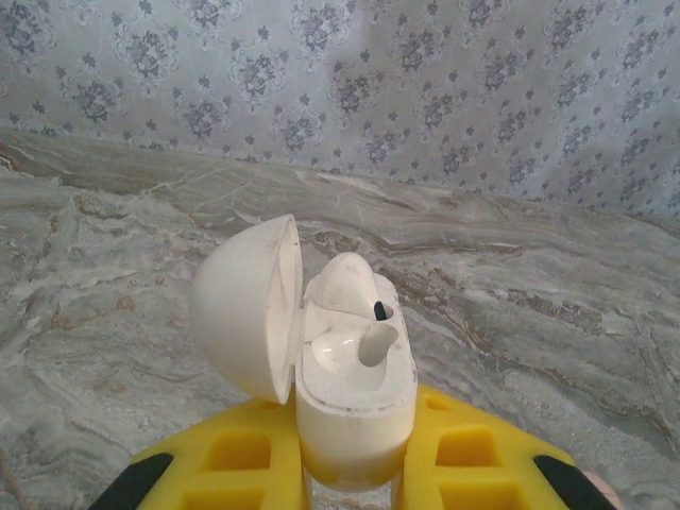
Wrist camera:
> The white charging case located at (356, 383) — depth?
about 69 millimeters
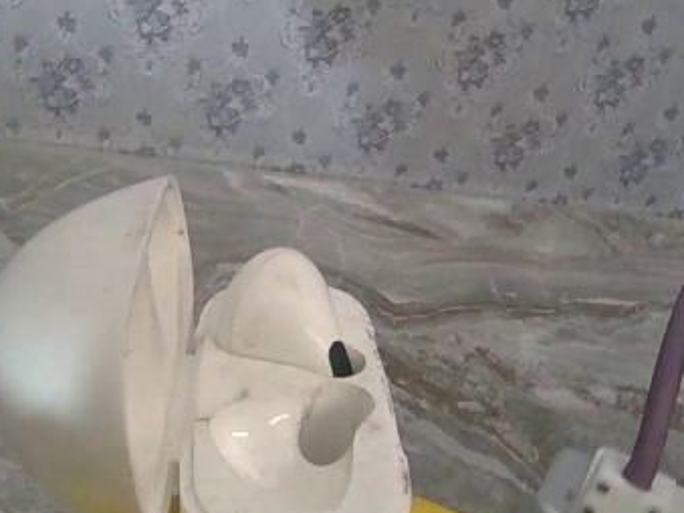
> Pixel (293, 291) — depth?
about 84 millimeters
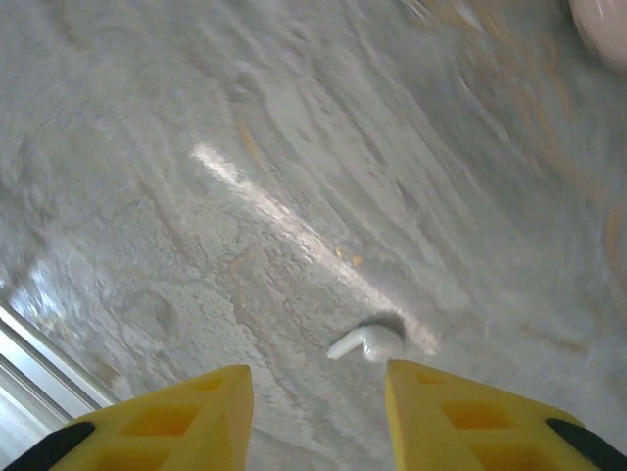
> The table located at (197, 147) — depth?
about 159 millimeters
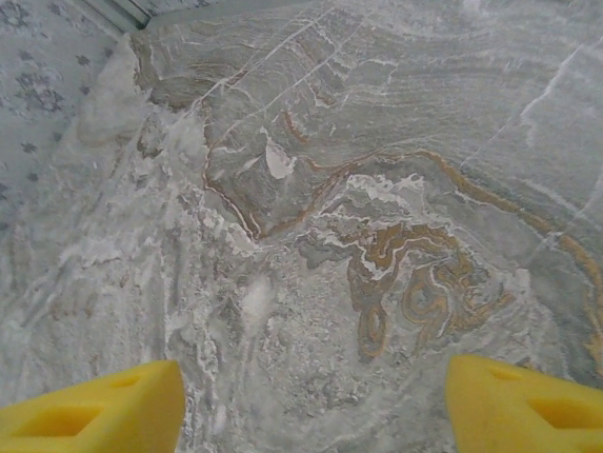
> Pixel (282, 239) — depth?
about 180 millimeters
